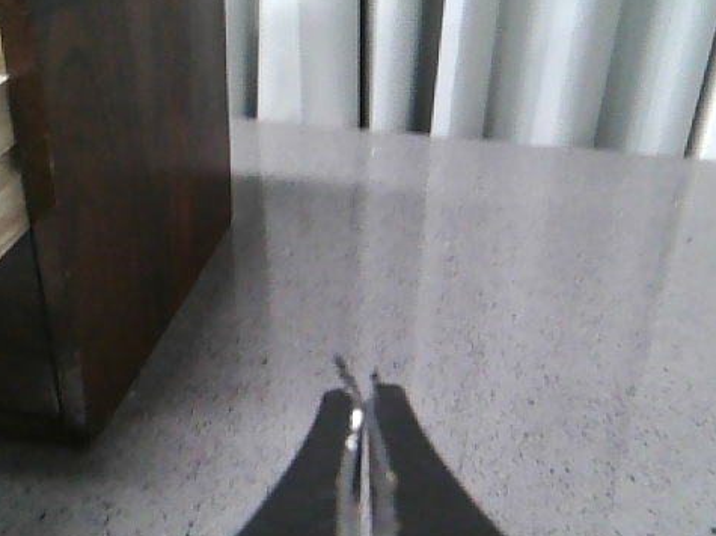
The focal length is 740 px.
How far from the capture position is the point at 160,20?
377 mm

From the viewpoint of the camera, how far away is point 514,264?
527 mm

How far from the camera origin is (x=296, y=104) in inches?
30.37

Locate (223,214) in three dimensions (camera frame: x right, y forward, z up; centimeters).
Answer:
(-10.0, 54.7, 4.0)

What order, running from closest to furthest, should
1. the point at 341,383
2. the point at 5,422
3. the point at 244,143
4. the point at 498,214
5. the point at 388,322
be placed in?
the point at 5,422
the point at 341,383
the point at 388,322
the point at 498,214
the point at 244,143

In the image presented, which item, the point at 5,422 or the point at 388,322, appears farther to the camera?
the point at 388,322

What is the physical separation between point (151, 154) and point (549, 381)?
0.25m

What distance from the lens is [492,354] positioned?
429 mm

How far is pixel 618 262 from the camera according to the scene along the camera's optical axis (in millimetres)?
535

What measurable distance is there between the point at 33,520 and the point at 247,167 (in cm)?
40.5

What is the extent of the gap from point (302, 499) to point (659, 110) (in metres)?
0.74

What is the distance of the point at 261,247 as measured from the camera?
537mm

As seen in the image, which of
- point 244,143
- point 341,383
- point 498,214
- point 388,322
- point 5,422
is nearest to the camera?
point 5,422

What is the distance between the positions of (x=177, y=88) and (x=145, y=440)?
0.19 meters

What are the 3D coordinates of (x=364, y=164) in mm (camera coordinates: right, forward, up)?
(6, 687, 97)

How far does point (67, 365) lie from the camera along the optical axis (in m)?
0.33

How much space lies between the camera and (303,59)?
0.74 metres

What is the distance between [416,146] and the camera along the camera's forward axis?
736 millimetres

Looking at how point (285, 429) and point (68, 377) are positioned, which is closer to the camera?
point (68, 377)

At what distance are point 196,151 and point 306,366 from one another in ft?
0.51

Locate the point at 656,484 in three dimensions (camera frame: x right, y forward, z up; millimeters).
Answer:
(137, 344, -99)

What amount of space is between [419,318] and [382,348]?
42mm

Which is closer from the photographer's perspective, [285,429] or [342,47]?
[285,429]
